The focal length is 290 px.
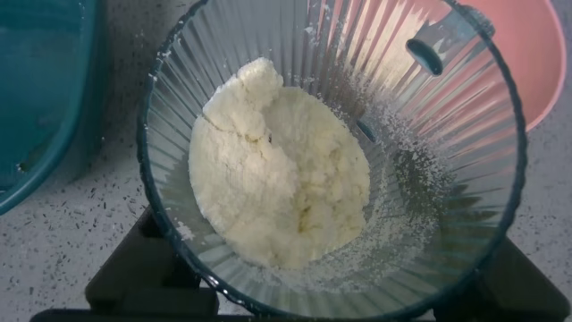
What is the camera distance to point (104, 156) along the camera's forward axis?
0.20 meters

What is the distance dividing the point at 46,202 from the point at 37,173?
9.7 centimetres

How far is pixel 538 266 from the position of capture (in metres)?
0.23

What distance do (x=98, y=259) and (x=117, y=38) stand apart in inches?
6.40

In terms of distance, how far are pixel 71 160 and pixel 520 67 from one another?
28.5 centimetres

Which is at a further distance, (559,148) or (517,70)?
(559,148)

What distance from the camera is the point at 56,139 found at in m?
0.12

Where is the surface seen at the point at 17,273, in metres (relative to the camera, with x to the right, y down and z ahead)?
(-0.168, 0.069, 0.182)

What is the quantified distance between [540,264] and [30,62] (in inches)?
16.45

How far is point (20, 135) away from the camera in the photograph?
0.653ft

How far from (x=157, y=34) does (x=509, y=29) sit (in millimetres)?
264

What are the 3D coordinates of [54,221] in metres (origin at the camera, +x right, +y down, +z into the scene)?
(-0.152, 0.038, 0.190)

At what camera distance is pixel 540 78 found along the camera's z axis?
0.19 metres

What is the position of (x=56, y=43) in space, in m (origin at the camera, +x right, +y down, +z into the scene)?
(-0.170, -0.090, 0.214)

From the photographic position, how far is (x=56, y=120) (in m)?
0.20

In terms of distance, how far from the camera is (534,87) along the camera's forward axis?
186 mm

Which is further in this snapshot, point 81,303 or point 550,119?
point 550,119

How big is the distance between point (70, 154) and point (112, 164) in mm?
72

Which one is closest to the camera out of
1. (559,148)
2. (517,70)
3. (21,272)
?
(21,272)

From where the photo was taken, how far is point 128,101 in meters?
0.21

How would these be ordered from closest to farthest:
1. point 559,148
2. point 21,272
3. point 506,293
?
point 506,293
point 21,272
point 559,148

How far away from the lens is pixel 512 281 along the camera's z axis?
70 mm
